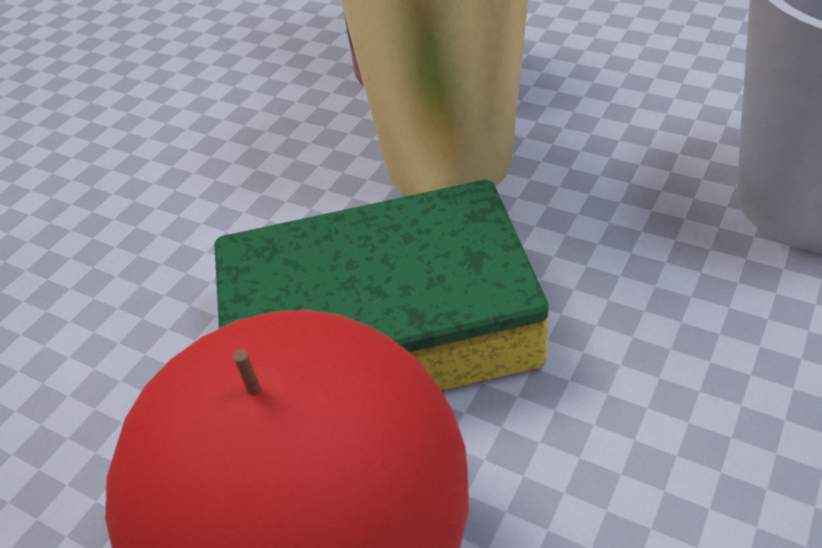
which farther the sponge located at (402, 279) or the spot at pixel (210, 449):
the sponge located at (402, 279)
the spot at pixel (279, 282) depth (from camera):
22 cm
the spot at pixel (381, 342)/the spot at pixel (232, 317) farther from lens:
the spot at pixel (232, 317)
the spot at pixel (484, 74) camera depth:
24 cm
